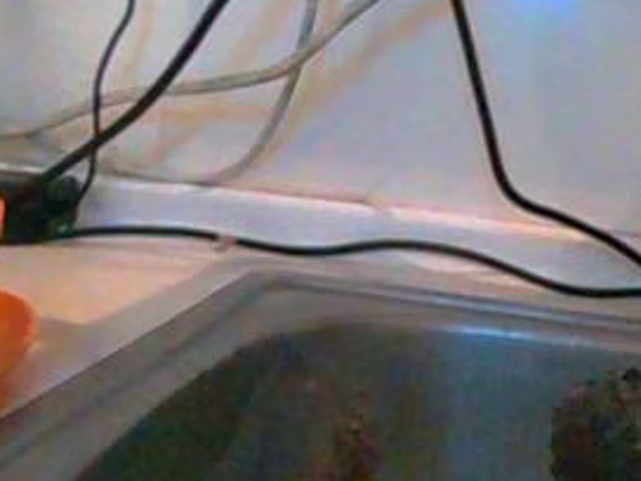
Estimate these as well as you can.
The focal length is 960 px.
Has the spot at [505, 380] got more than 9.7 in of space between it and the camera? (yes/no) Yes
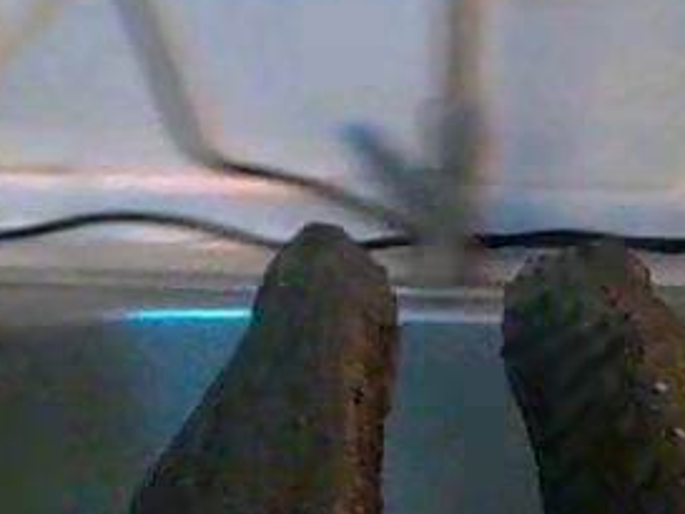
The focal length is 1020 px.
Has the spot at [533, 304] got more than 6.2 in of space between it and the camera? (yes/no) No
